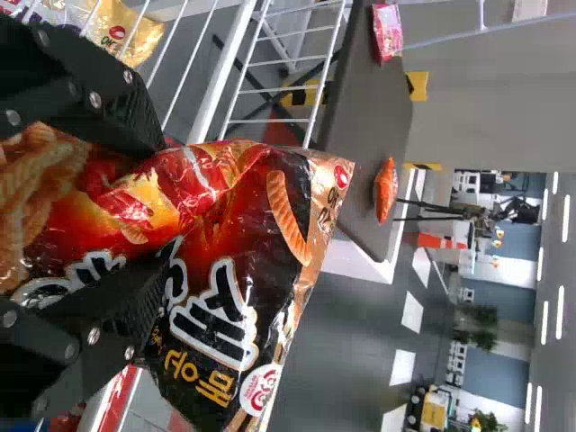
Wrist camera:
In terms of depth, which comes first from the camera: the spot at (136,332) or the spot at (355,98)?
the spot at (136,332)
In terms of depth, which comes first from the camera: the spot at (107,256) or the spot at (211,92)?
the spot at (107,256)
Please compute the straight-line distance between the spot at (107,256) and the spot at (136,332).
3.8 cm
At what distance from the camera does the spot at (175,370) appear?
14.0 cm
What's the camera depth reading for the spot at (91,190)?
14.2 cm
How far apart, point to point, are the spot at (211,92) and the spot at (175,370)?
22.3 cm
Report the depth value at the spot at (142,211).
14.4 cm
